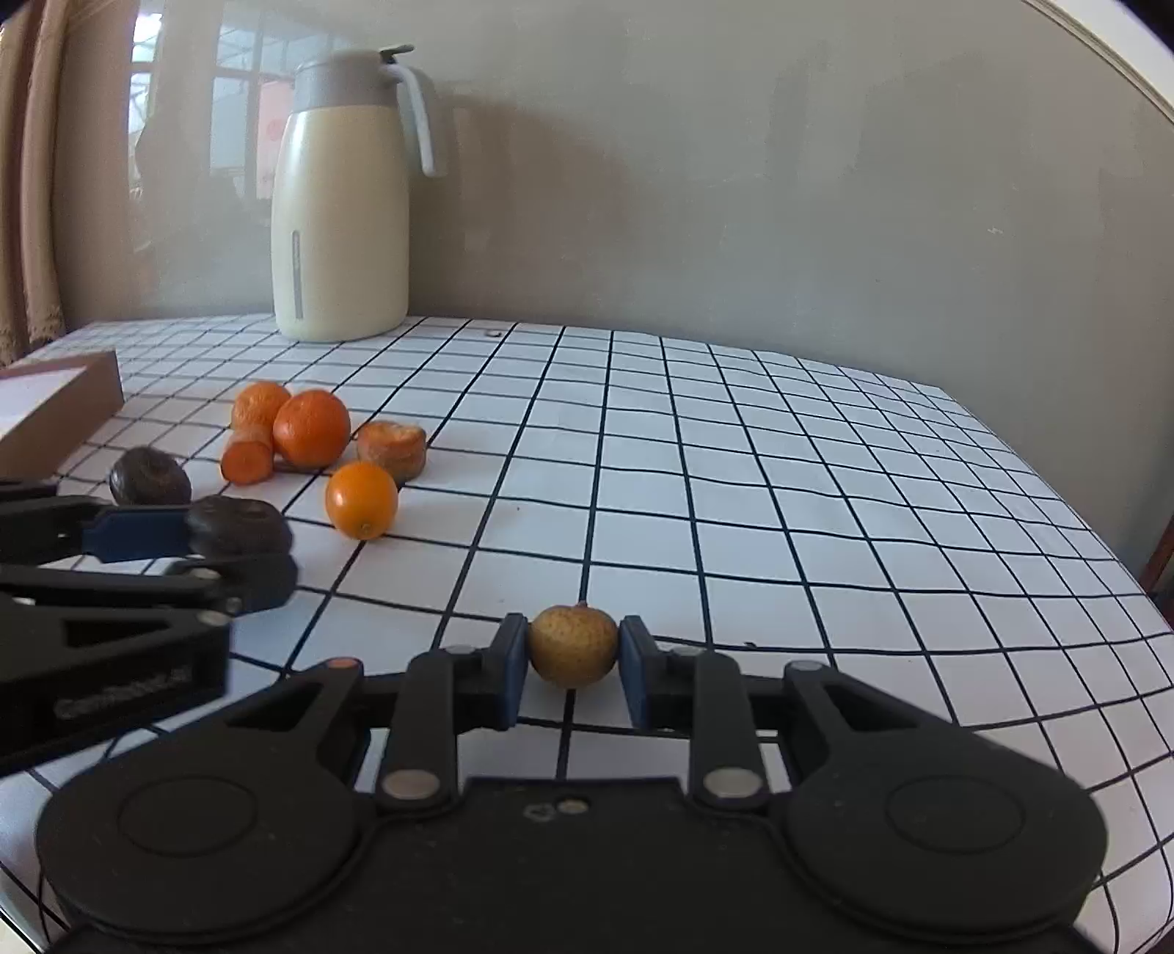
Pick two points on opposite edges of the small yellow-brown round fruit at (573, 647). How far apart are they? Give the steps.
Actual size ≈ 2.2 cm
Edges: (569, 605), (578, 688)
Size in the image = √((578 - 569)² + (688 - 605)²) = 83 px
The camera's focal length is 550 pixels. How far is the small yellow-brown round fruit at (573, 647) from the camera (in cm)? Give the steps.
Distance = focal length · actual size / size in the image = 550 · 2.2 / 83 = 14.6 cm
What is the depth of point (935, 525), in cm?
27.0
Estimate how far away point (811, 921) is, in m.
0.04
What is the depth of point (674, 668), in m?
0.10
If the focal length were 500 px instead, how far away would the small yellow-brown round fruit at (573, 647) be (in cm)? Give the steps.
Distance = focal length · actual size / size in the image = 500 · 2.2 / 83 = 13.3 cm
